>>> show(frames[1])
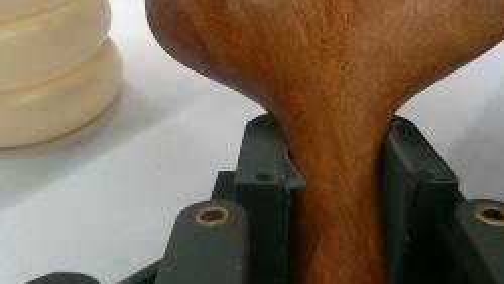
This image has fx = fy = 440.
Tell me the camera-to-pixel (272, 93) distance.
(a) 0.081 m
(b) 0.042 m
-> a
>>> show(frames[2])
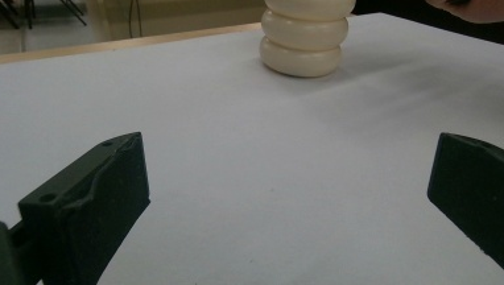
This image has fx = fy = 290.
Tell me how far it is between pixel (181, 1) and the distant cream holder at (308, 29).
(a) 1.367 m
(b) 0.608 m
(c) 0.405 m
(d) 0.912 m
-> a
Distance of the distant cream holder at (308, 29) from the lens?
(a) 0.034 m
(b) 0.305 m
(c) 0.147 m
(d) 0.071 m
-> b
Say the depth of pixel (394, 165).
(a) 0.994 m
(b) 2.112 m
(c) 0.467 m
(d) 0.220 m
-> d
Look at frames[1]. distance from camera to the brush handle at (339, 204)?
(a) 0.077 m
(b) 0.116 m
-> a
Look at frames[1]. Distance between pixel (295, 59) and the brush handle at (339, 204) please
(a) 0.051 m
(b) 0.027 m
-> b
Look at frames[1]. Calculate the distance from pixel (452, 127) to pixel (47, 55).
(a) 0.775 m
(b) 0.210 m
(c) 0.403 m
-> b
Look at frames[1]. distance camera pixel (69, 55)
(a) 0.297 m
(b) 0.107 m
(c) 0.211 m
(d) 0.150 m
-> c
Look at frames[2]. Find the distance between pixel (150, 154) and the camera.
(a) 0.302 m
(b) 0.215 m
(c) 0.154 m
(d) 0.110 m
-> b
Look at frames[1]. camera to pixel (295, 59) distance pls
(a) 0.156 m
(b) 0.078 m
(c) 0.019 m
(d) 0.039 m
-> b
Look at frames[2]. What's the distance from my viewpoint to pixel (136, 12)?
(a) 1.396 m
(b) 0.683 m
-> a
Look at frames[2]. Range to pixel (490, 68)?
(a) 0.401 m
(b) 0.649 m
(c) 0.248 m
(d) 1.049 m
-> a
